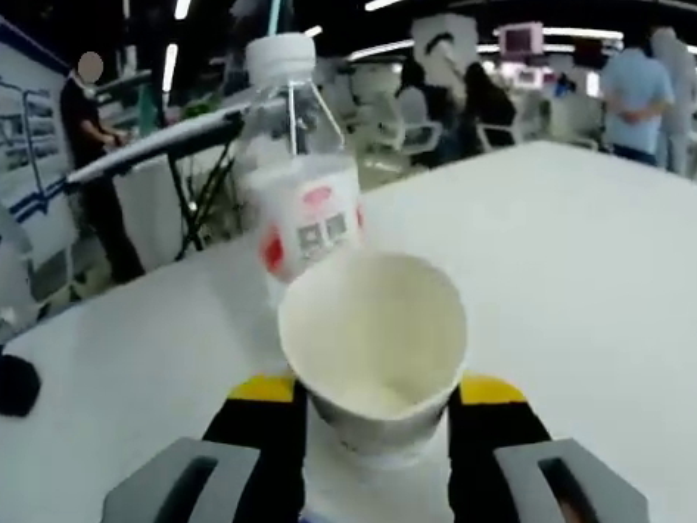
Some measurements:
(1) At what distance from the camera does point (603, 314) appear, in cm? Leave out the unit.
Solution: 17.1
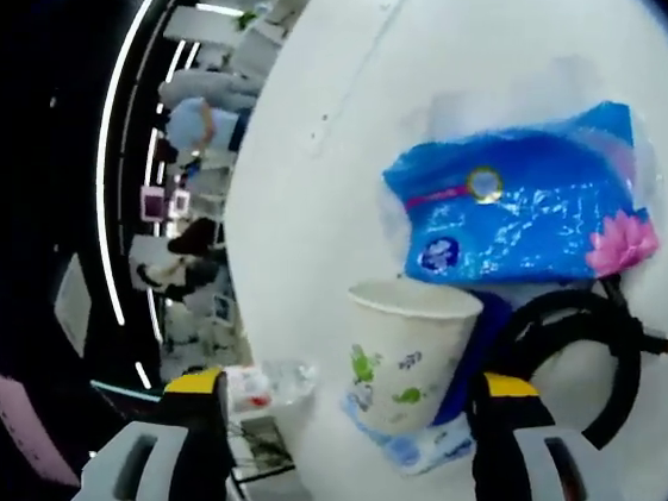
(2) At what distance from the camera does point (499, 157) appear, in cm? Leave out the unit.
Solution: 9.1
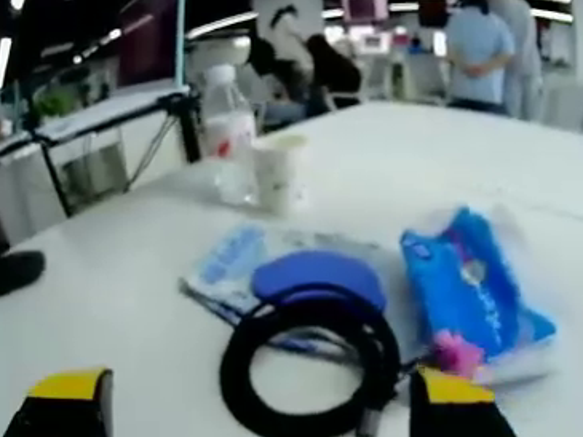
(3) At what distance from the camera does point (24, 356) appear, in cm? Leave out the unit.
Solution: 20.6
